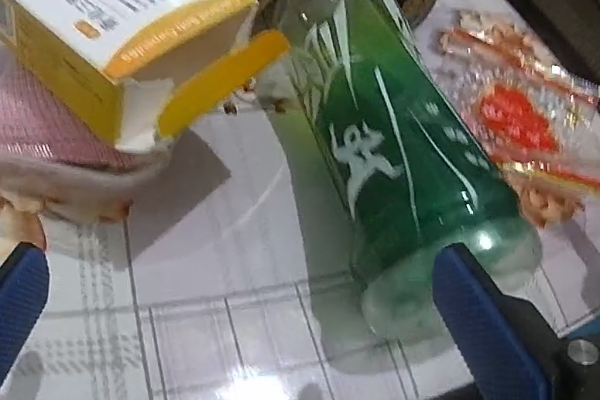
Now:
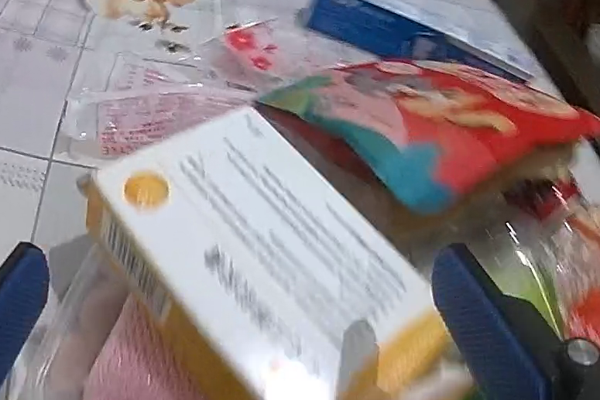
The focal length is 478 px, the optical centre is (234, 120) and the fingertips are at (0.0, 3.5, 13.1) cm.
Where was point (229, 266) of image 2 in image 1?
out of view
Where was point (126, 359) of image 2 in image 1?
[2, 100]
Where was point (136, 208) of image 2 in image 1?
out of view
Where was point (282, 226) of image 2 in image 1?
out of view
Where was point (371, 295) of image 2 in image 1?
out of view
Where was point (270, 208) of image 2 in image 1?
out of view
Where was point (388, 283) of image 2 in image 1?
out of view
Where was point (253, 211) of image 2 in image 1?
out of view
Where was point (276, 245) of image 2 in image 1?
out of view
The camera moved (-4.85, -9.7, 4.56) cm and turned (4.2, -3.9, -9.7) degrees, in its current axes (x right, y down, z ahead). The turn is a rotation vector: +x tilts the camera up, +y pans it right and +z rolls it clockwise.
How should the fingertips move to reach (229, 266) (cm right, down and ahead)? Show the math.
Match in image 1: out of view, so can't triangulate
Estimated depth ≈ 13.6 cm
Right of the camera ≈ -0.1 cm
Down from the camera ≈ 4.3 cm
Offset = (right, down, depth) − fingertips = (-0.1, 4.3, 13.6) − (0.0, 3.5, 13.1) = (-0.1, 0.8, 0.5) cm
Would closing now pinch that exact spot? yes
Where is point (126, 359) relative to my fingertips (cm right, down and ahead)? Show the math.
Match in image 1: (2, 100)
Lens distortion: too large to triangulate
Estimated depth ≈ 15.2 cm
Right of the camera ≈ -3.8 cm
Down from the camera ≈ 8.5 cm
Offset = (right, down, depth) − fingertips = (-3.8, 8.5, 15.2) − (0.0, 3.5, 13.1) = (-3.8, 5.0, 2.1) cm
Would closing now pinch that exact spot? no
